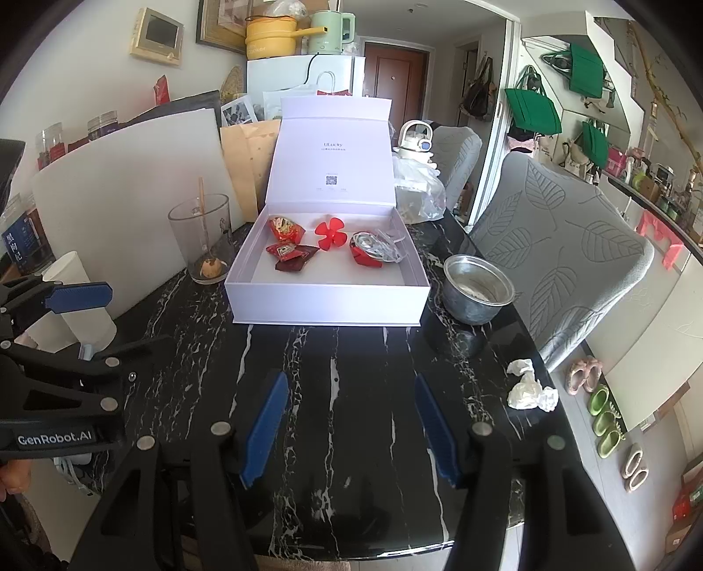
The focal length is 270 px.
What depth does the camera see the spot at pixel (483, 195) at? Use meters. Roughly 1.889 meters
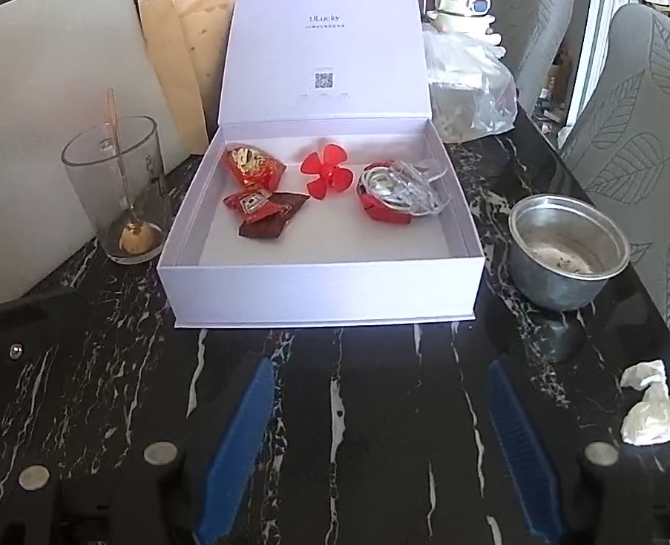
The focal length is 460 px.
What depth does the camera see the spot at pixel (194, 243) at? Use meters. Roughly 0.367 meters
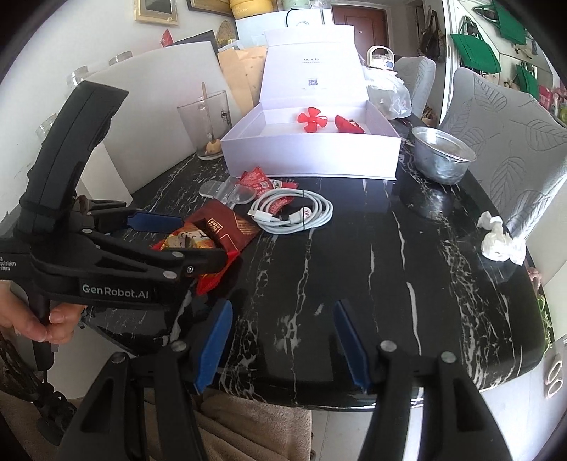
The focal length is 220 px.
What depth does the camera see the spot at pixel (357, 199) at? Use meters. Roughly 0.227 meters
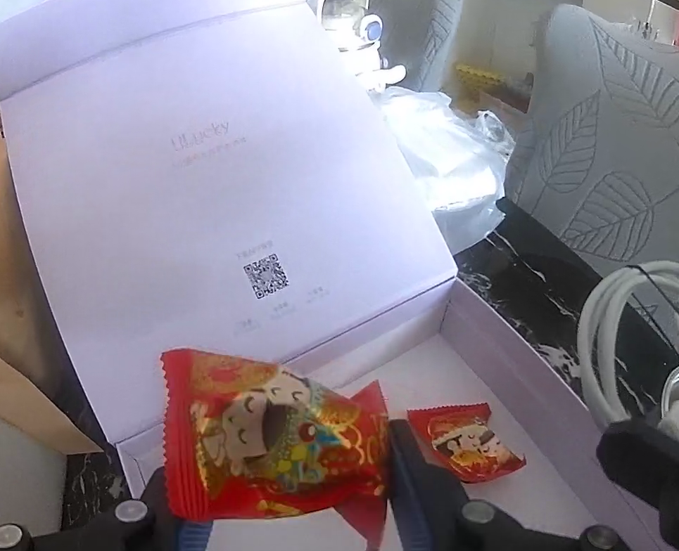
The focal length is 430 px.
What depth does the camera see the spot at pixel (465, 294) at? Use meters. Roughly 0.261 meters
